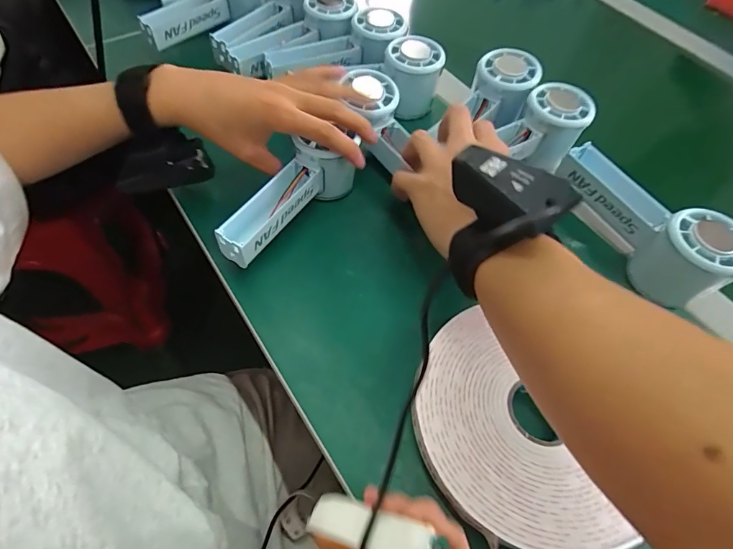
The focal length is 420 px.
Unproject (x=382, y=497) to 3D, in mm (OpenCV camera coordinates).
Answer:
(8, 116, 219)

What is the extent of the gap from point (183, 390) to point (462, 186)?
34.2cm

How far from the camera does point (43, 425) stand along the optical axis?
0.196 metres

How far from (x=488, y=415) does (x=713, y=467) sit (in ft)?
0.526

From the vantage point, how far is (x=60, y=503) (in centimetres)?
18.4

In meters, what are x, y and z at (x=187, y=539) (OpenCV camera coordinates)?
(-0.105, 0.155, 0.240)

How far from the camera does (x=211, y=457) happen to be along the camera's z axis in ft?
1.223

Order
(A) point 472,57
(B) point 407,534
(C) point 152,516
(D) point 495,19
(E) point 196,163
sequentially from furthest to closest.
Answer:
1. (A) point 472,57
2. (D) point 495,19
3. (E) point 196,163
4. (C) point 152,516
5. (B) point 407,534

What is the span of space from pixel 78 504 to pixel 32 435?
39 millimetres

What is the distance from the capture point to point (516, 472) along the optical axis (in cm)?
25.9

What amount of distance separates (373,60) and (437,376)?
32.1cm

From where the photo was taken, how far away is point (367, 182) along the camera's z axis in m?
0.394

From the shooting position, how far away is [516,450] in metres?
0.265

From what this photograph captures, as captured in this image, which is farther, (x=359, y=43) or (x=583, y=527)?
(x=359, y=43)

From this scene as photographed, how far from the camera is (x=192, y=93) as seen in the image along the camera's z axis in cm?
30.8

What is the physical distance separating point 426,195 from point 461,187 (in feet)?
0.201

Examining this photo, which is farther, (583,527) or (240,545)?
(240,545)

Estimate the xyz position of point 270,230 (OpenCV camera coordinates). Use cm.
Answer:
(-7.5, -3.5, 32.1)

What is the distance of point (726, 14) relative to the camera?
620 millimetres

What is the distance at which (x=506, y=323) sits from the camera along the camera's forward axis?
219mm

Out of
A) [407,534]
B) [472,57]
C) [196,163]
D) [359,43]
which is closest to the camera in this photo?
[407,534]

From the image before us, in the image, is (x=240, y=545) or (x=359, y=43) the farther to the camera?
(x=359, y=43)

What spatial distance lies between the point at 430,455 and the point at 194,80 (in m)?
0.312
